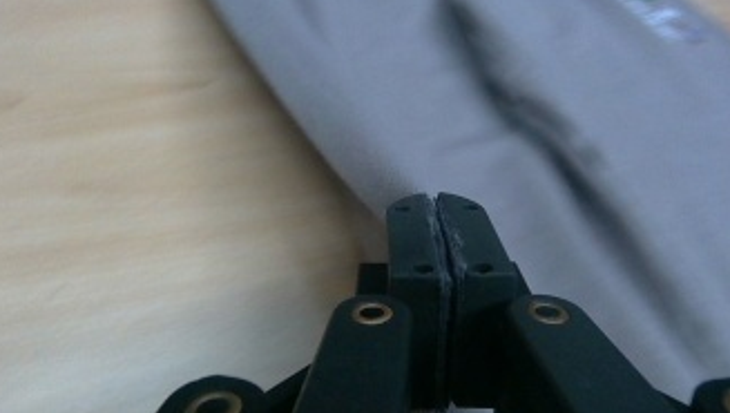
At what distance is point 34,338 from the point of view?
0.14m

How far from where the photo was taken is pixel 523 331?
0.07 metres

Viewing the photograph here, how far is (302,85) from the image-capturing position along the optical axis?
0.20 metres

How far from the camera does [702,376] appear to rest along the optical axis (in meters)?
0.17

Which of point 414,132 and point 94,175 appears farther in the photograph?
point 414,132

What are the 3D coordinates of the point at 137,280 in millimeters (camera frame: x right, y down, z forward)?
(-74, 24, 160)

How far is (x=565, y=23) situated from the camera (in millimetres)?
285

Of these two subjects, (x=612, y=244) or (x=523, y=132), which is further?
(x=523, y=132)

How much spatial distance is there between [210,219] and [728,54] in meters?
0.33

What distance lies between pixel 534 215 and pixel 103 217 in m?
0.16

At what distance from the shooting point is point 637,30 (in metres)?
0.30

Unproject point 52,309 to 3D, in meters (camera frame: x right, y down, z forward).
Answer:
(-0.095, 0.031, 0.150)

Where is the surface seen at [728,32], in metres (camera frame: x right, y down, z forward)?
(0.248, -0.119, 0.320)

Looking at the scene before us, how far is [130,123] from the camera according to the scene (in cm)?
20.1

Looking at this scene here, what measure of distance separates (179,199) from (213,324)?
2.05 inches

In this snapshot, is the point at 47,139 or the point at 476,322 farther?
the point at 47,139

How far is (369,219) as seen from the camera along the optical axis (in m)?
0.19

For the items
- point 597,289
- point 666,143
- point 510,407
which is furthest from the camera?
point 666,143

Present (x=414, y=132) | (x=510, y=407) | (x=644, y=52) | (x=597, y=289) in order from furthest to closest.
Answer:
1. (x=644, y=52)
2. (x=414, y=132)
3. (x=597, y=289)
4. (x=510, y=407)

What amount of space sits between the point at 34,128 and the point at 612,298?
0.23 m

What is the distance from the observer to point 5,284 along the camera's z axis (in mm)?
153

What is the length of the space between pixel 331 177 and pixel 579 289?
106 millimetres

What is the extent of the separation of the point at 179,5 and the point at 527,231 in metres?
0.21
